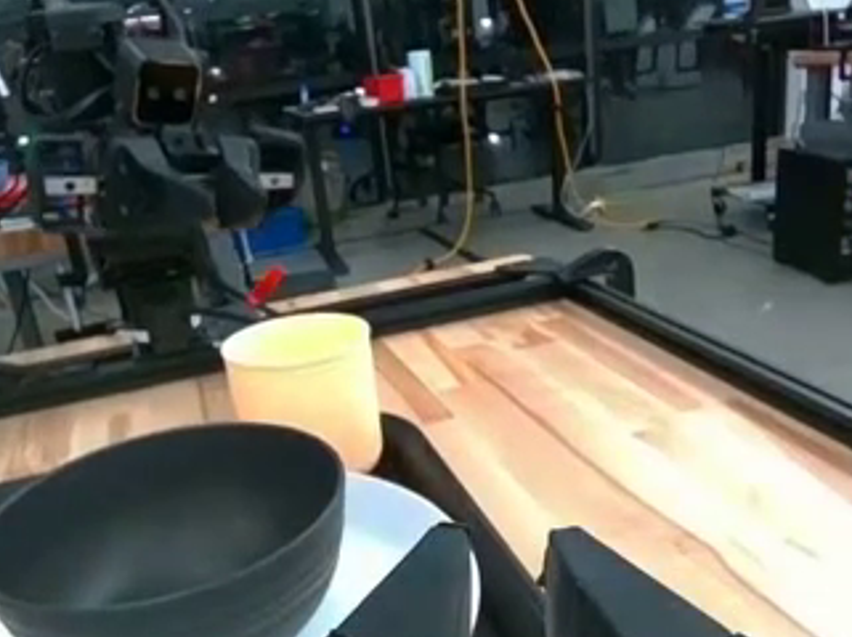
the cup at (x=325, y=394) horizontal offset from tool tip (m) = left: 0.076
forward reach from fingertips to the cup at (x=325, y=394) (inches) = 14.2
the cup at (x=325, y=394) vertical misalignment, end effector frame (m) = down: 0.095
